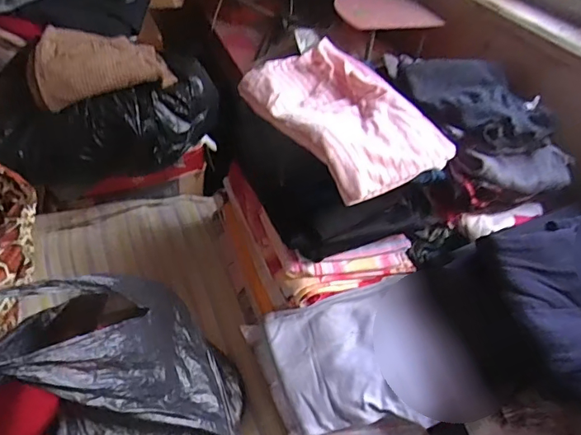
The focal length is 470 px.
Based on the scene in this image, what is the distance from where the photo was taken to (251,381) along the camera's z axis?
0.892 m

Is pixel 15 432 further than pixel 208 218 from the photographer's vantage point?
No

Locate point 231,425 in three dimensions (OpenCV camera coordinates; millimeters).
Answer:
(-96, 338, 766)

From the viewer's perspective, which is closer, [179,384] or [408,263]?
[179,384]

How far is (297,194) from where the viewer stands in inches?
30.58

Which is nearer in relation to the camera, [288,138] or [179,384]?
[179,384]

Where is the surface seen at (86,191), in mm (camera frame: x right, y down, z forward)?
(-462, -59, 1067)

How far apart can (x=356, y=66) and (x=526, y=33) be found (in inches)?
18.02

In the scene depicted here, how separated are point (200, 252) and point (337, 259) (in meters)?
0.387

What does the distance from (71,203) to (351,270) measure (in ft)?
2.184

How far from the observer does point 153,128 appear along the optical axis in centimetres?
104.3

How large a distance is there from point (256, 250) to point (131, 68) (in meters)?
0.466

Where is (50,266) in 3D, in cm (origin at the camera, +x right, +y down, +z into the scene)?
(-51.1, 10.5, 100.5)

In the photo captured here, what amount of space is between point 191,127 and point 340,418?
713 mm

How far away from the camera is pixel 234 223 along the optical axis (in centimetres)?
102.7

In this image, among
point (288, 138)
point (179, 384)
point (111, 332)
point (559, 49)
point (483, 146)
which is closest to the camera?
point (111, 332)

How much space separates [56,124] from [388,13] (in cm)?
81.9

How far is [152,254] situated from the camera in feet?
3.525

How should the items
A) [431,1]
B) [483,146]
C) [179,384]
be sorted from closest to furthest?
[179,384]
[483,146]
[431,1]

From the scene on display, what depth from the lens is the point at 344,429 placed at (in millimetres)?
746

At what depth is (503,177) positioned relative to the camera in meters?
0.848

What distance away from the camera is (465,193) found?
0.840 m

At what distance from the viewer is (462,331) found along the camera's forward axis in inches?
33.94
